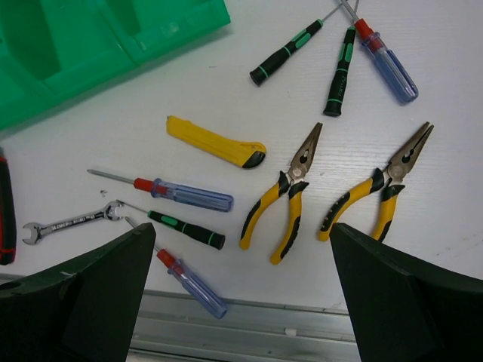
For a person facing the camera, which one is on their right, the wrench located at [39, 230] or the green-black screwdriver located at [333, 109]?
The wrench
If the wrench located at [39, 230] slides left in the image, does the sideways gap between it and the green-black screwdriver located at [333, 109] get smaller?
No
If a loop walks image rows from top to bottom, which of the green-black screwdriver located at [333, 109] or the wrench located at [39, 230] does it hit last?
The wrench
